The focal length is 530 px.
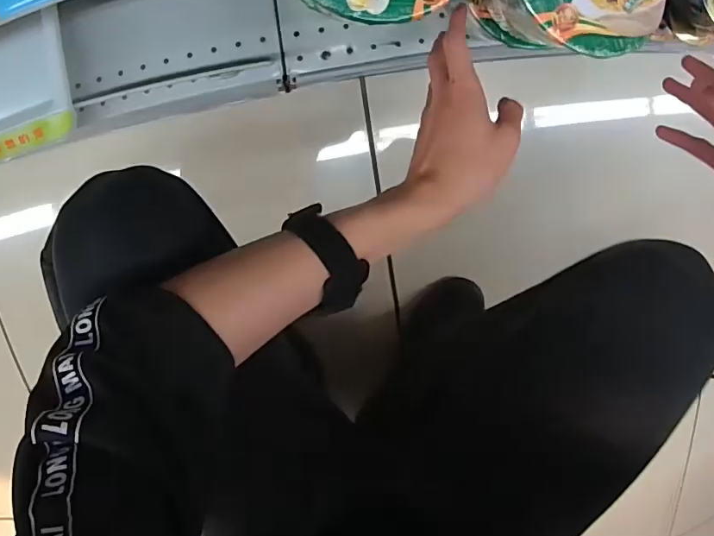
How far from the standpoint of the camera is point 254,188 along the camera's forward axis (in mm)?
771

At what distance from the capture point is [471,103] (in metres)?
0.355

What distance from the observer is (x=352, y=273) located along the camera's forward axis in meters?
0.339

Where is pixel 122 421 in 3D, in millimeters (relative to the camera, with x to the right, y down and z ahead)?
(-123, 79, 247)

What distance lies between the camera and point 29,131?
0.415 m

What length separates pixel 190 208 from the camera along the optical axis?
34.3 cm

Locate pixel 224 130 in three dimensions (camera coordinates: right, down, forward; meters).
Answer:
(-0.184, -0.184, 0.688)

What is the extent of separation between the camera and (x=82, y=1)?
434 mm

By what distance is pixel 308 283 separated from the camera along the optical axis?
32.4cm

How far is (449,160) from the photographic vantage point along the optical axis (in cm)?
34.7

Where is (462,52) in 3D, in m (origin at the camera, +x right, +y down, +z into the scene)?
(0.076, -0.162, 0.367)

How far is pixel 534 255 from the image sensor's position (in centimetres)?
79.5
